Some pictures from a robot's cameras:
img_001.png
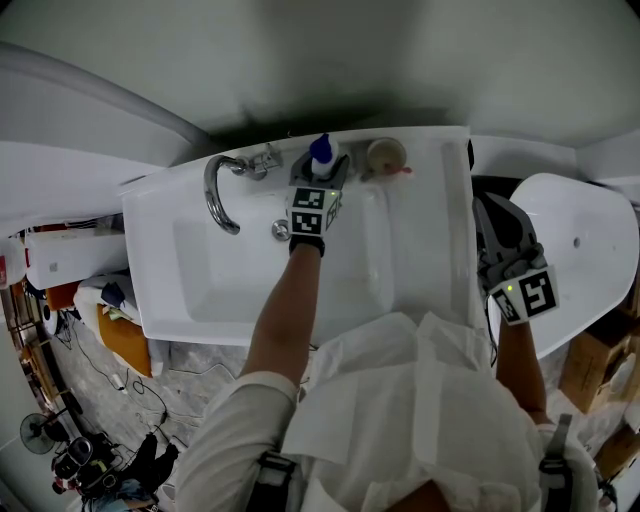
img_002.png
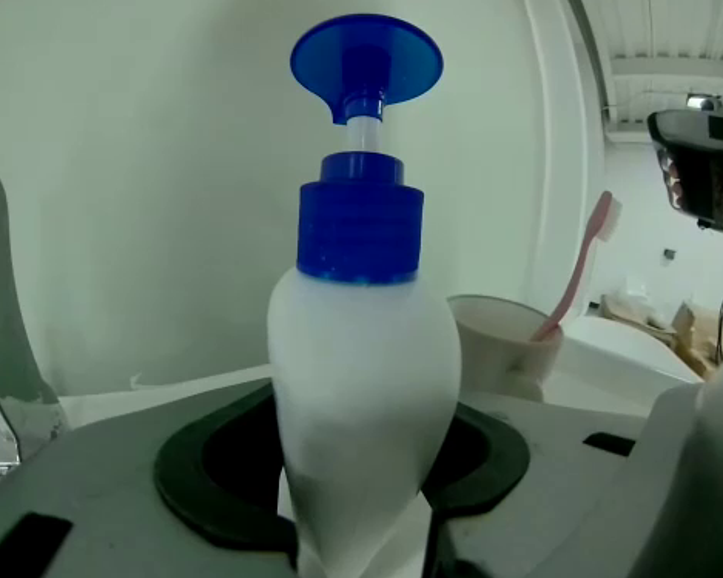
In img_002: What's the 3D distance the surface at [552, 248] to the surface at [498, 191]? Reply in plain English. Close to 52.7cm.
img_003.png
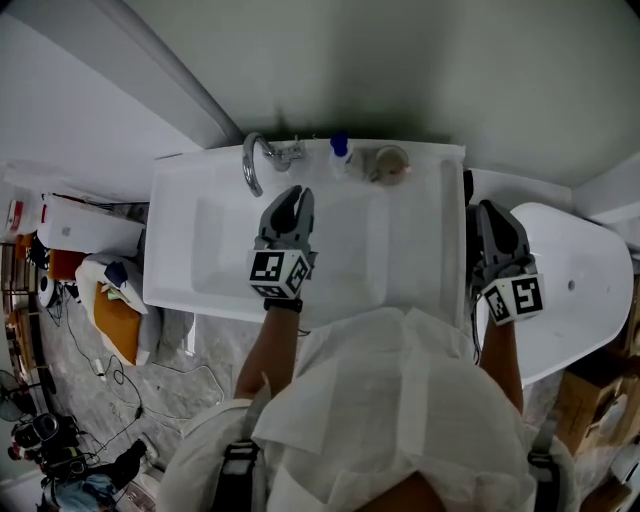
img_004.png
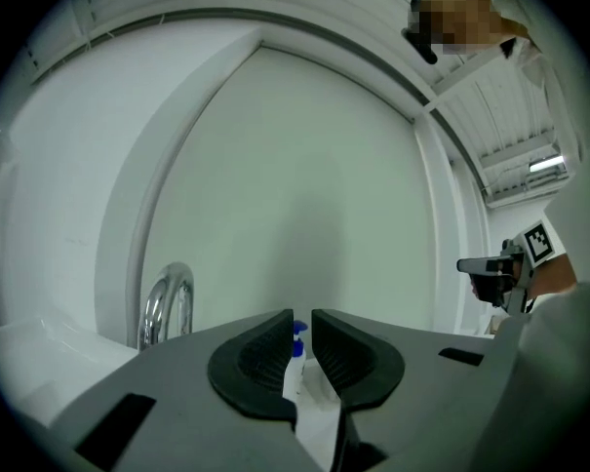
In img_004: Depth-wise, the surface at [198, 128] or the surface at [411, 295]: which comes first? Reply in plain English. The surface at [198, 128] is nearer.
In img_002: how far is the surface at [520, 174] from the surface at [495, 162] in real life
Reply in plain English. 17.2cm
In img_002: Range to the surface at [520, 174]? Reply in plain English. Approximately 58.7cm.
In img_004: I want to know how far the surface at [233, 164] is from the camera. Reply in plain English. Estimated at 42.5cm.
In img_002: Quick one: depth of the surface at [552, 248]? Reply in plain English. The depth is 82.3cm.
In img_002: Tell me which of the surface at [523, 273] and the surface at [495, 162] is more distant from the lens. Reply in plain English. The surface at [523, 273] is more distant.
